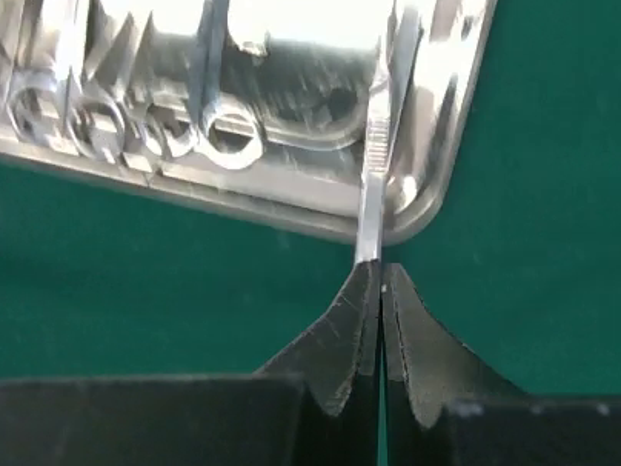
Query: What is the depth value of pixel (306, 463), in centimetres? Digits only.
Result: 4
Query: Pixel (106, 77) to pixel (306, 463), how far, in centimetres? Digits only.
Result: 26
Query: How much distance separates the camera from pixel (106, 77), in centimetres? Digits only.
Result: 27
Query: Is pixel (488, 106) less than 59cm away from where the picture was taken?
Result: Yes
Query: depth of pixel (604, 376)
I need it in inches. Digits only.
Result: 11
